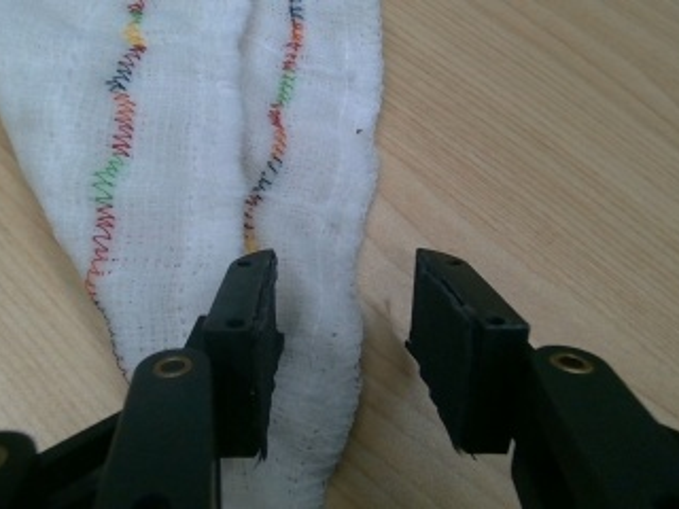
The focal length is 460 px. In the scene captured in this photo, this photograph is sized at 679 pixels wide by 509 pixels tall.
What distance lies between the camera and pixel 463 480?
10.7 centimetres

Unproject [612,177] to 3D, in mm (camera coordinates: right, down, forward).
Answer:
(85, -24, 150)

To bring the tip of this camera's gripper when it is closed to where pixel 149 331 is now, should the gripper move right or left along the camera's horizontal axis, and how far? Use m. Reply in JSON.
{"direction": "left", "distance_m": 0.043}

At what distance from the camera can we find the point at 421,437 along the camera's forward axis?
109mm

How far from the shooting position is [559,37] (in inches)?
6.80

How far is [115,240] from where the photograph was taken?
4.27 inches

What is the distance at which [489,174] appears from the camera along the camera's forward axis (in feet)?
0.47

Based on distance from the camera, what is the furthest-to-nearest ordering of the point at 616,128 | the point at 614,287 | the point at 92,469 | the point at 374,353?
the point at 616,128
the point at 614,287
the point at 374,353
the point at 92,469

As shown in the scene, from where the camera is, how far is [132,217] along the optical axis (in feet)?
0.36

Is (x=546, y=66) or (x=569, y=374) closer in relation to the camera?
(x=569, y=374)

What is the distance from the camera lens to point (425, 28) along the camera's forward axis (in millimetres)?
163

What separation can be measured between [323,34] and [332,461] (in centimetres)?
12.7

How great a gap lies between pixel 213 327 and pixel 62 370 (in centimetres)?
5.7

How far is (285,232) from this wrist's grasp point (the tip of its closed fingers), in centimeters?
2.2

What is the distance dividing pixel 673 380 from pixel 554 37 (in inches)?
4.78

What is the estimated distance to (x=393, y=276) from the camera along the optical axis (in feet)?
0.41

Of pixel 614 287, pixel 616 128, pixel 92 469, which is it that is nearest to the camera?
pixel 92 469

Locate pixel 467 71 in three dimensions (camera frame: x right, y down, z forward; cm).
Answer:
(4.3, -6.2, 15.8)

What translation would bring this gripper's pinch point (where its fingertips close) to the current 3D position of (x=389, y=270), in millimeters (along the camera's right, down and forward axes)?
(12, -2, 11)

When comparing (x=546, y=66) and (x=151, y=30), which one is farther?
(x=546, y=66)

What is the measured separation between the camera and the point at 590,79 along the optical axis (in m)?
0.17

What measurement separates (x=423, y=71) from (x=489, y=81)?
0.075 ft

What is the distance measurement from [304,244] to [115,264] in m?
0.05

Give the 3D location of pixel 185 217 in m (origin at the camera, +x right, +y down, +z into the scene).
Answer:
(-0.039, -0.009, 0.114)

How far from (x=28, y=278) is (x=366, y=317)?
0.08 metres

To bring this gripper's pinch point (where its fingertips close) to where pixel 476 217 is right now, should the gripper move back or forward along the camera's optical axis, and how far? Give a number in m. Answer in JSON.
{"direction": "forward", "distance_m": 0.023}

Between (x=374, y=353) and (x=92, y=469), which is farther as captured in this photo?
(x=374, y=353)
